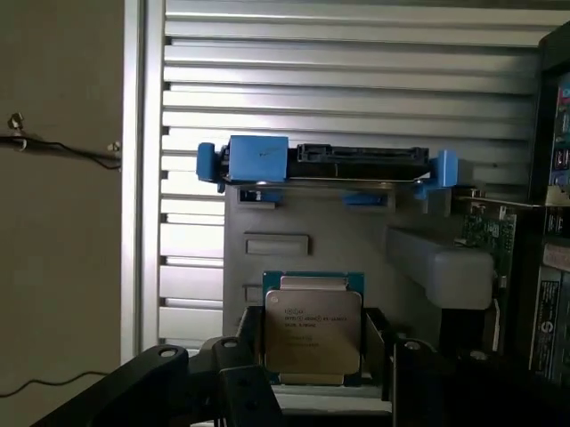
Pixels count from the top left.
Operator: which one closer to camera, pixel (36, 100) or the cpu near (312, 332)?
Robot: The cpu near (312, 332) is closer.
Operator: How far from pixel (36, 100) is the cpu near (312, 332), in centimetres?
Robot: The distance is about 138.6 centimetres.
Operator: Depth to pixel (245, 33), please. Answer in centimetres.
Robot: Maybe 30.5 centimetres.
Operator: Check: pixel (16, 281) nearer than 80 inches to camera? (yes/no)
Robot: yes
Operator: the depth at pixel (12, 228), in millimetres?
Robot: 1180 millimetres, roughly.
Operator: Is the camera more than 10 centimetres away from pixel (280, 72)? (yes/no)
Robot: yes
